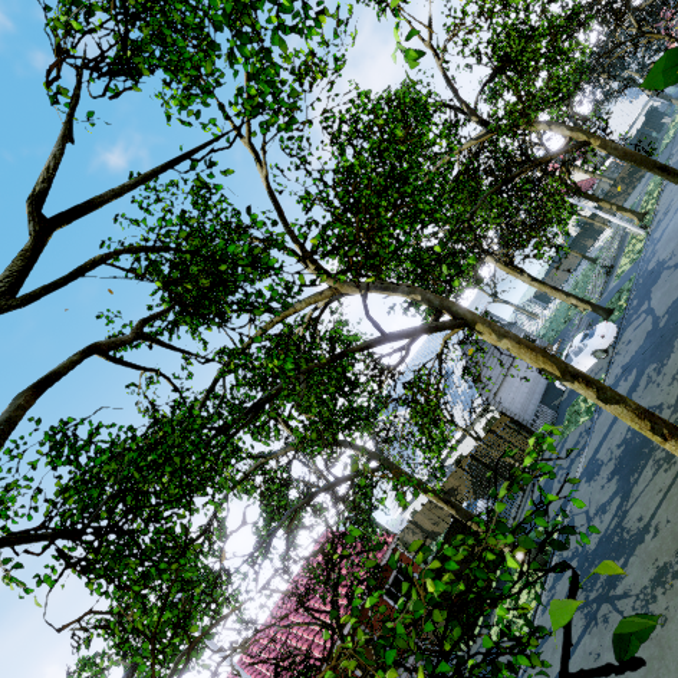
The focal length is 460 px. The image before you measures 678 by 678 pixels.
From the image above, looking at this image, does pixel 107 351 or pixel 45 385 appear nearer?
pixel 45 385

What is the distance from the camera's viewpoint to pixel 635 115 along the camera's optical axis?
70024 millimetres

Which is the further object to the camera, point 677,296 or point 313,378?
point 677,296

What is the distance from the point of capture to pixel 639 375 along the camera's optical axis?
18.7 meters

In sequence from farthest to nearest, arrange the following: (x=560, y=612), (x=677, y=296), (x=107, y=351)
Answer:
1. (x=677, y=296)
2. (x=107, y=351)
3. (x=560, y=612)

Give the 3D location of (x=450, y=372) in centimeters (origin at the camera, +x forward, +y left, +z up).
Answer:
(3110, -722, -214)

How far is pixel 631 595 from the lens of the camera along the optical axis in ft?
37.1

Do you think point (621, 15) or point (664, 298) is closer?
point (664, 298)

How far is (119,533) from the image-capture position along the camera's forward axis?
5544mm

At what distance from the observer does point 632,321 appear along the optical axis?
23.9 m

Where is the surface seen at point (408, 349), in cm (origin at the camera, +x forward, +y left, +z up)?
(1243, -180, -25)

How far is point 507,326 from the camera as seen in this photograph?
40.4 m

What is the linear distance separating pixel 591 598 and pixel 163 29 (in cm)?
1554

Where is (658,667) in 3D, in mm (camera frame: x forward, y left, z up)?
(9317, -5918, -6099)

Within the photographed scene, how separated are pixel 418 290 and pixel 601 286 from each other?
28308 mm

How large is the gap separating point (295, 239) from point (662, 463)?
466 inches

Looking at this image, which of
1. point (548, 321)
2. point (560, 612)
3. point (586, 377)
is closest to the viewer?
point (560, 612)

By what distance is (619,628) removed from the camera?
1004 millimetres

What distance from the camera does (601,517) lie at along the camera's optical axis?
14864 mm

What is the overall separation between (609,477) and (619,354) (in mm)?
8940

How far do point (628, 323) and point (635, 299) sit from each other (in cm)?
234

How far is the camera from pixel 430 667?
3989mm

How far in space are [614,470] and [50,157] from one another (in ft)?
57.9
